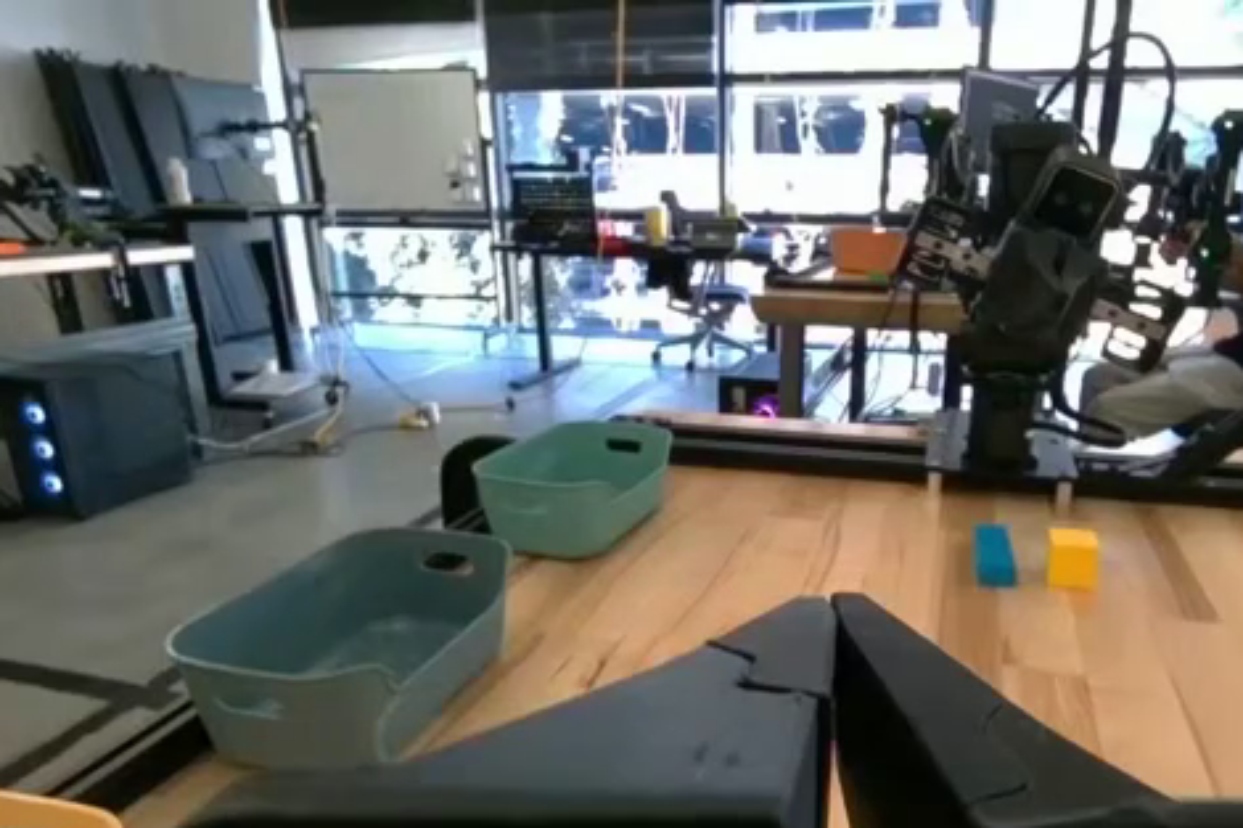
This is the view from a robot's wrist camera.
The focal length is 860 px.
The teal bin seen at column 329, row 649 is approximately 155 mm in width.
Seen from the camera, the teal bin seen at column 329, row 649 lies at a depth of 462 mm.
